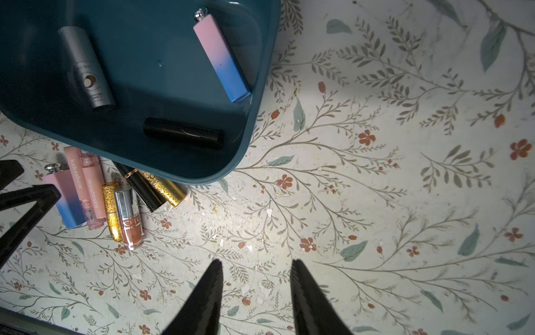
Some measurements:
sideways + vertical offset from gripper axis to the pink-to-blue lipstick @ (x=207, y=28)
You'd go 5 centimeters to the left and 11 centimeters up.
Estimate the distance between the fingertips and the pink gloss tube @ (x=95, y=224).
About 26 centimeters straight-line.
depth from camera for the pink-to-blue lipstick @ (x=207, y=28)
Close to 16 centimeters.
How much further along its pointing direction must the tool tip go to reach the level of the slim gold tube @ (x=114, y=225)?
Roughly 12 centimeters.
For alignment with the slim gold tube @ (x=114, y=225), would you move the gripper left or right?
The slim gold tube @ (x=114, y=225)? left.
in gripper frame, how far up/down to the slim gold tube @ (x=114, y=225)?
The TCP, moving up or down in the gripper's own frame to center on the slim gold tube @ (x=114, y=225), needs to go 8 centimeters down.
